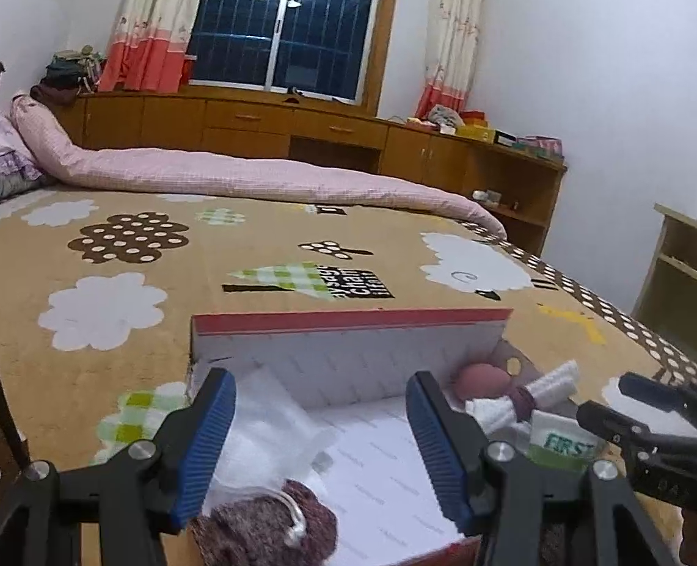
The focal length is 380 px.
Looking through the camera, the spot at pixel (46,281) is about 37.9 centimetres away.
Looking through the camera, the spot at pixel (456,278) is about 63.9 centimetres away.
The estimated depth of the spot at pixel (200,198) from the camera is 84.8 centimetres.
Along the camera's viewing axis, the spot at pixel (468,222) is 116.6 centimetres out.
The distance from the camera to the spot at pixel (298,101) comes out to 218.6 centimetres.
